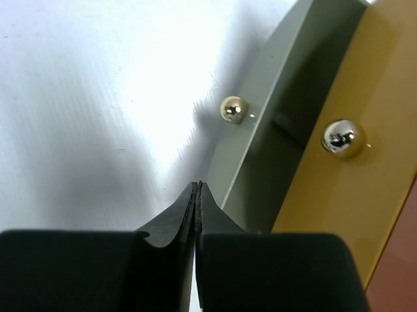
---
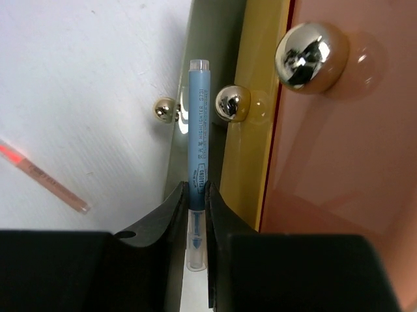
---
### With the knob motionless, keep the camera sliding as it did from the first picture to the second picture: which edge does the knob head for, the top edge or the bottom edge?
The top edge

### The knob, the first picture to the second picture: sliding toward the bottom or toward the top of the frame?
Toward the top

